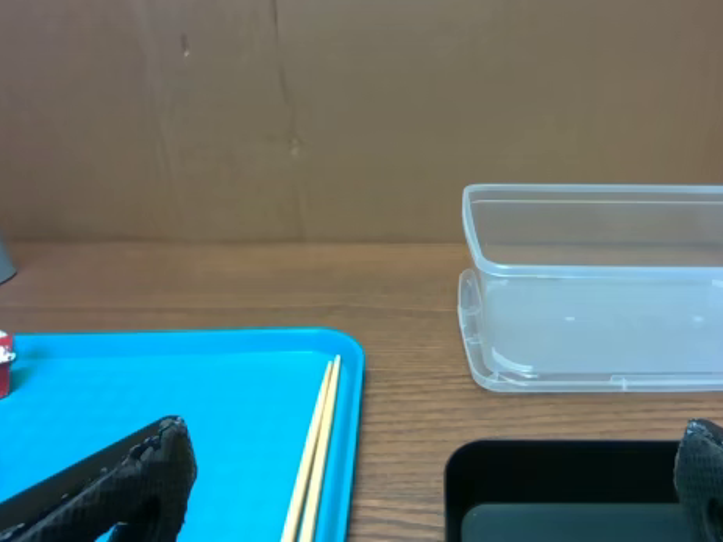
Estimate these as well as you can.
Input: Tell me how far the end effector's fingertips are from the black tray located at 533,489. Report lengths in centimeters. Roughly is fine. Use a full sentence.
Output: From the fingertips, the distance to the black tray located at 533,489 comes to 22 cm.
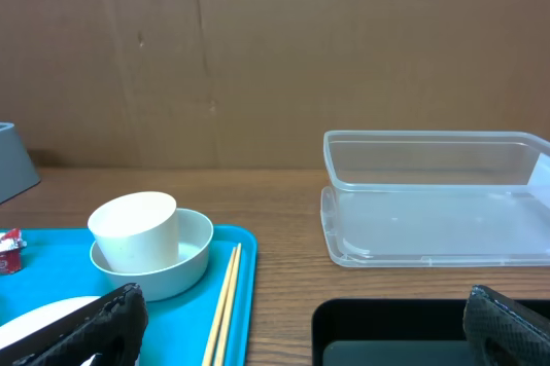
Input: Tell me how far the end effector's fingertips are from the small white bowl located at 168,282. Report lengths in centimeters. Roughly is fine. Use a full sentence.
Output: From the fingertips, the distance to the small white bowl located at 168,282 comes to 27 cm.
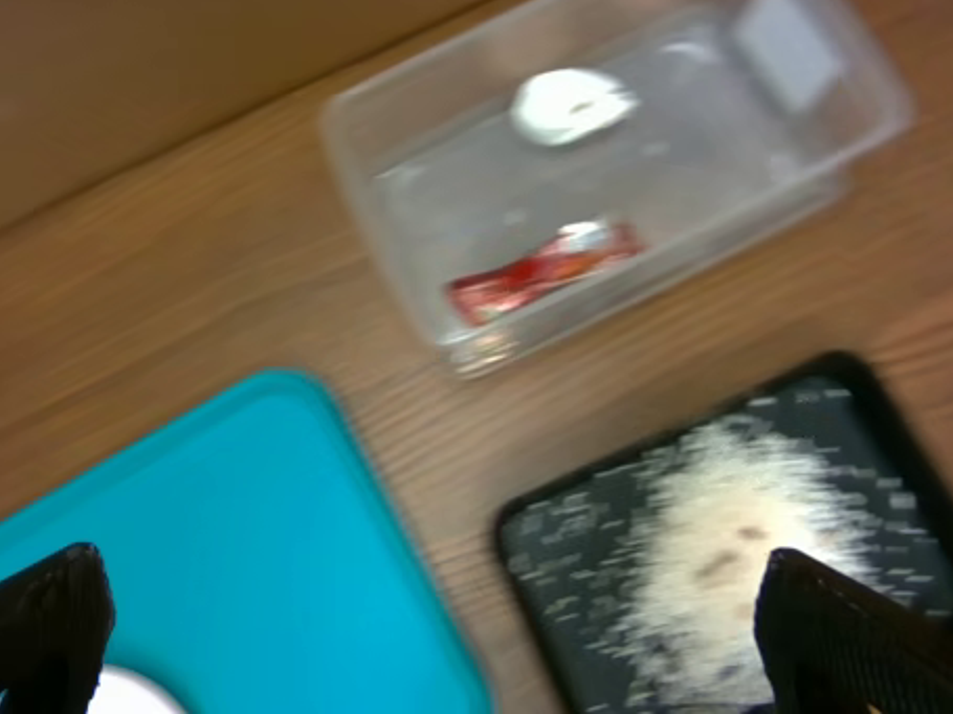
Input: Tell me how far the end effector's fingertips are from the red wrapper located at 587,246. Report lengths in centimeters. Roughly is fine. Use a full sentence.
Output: From the fingertips, the distance to the red wrapper located at 587,246 comes to 42 cm.
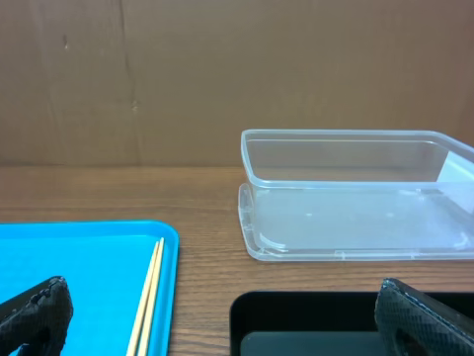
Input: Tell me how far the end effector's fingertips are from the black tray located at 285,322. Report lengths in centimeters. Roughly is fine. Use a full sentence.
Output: From the fingertips, the distance to the black tray located at 285,322 comes to 22 cm.
